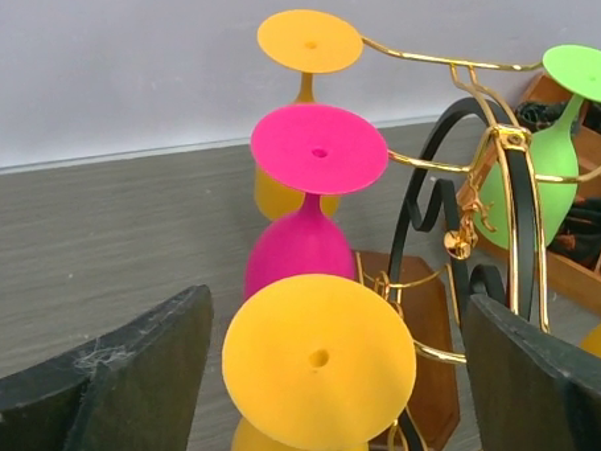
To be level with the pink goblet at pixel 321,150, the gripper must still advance 13.8 centimetres.
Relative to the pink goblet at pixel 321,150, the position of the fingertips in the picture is lower.
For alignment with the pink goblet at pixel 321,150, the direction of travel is left.
